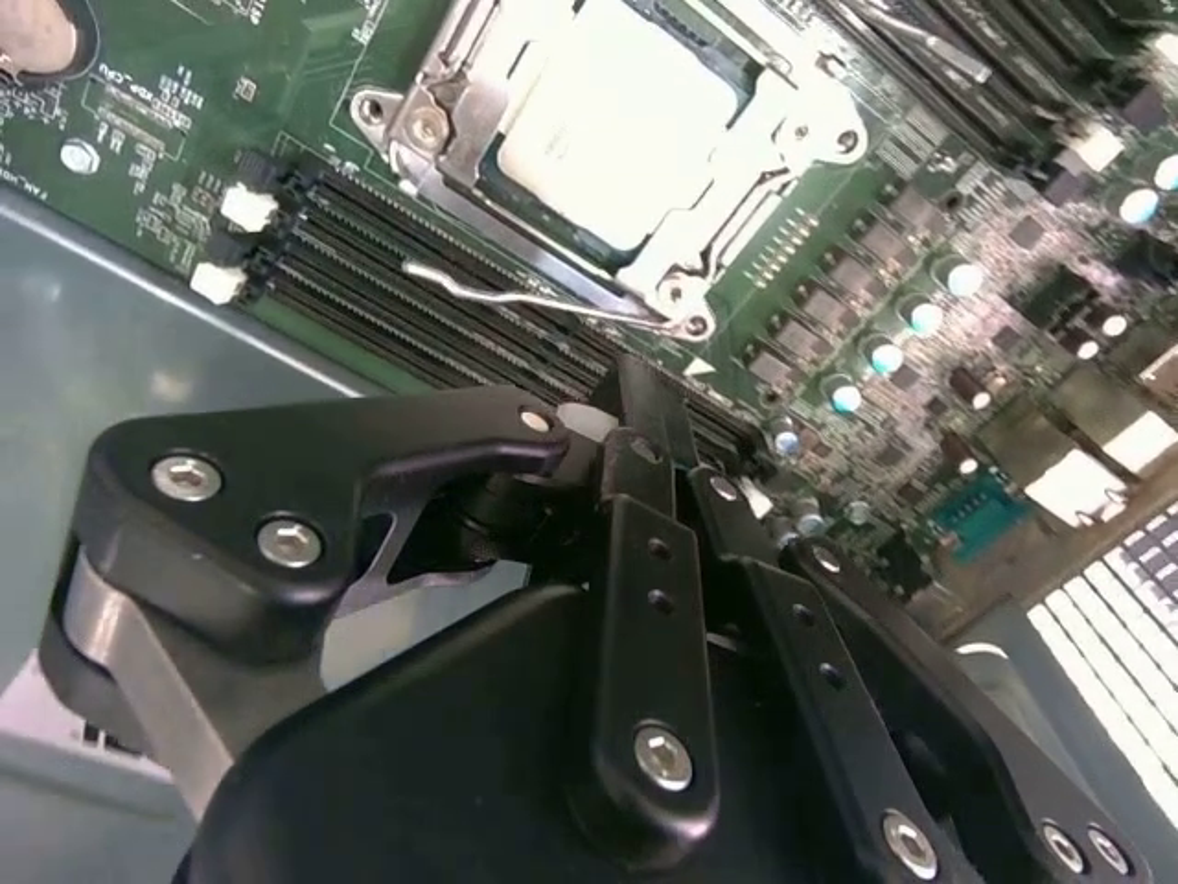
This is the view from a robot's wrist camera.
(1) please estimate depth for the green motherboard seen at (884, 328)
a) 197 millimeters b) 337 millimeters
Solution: a
